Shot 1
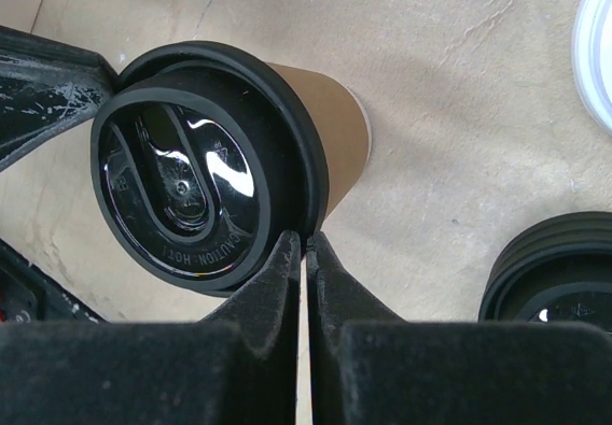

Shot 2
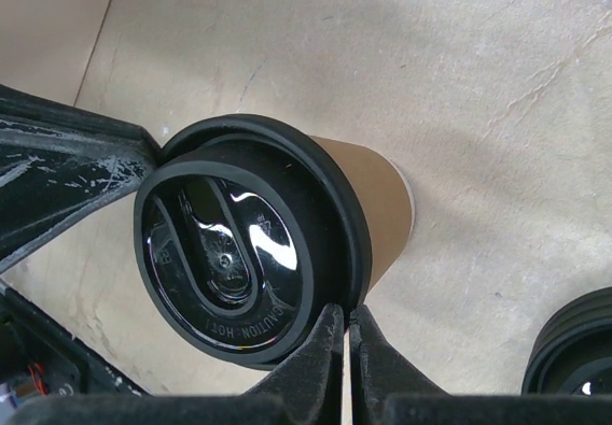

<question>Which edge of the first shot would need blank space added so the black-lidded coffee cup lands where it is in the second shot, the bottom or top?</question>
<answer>top</answer>
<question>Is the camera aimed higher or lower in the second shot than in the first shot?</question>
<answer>higher</answer>
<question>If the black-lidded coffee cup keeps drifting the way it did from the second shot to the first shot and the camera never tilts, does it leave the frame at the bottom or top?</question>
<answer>top</answer>
